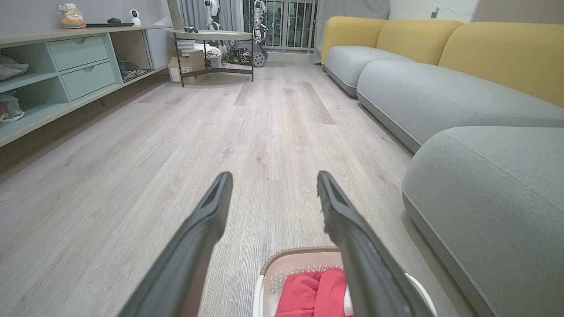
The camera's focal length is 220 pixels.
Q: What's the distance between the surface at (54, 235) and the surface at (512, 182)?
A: Around 4.0 ft
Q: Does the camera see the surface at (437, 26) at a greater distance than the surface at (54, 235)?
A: Yep
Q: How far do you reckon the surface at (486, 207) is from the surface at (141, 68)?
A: Around 7.7 ft
